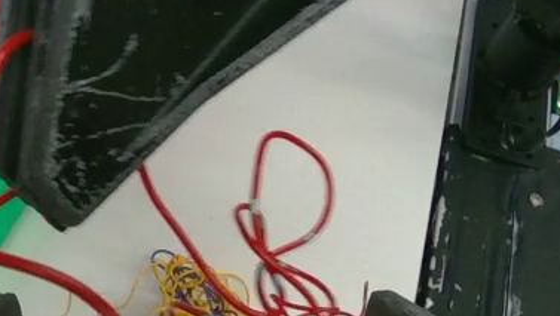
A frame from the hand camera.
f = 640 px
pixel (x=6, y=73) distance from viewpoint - 86 mm
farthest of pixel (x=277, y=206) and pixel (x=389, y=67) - Pixel (x=389, y=67)
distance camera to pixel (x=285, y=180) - 507 mm
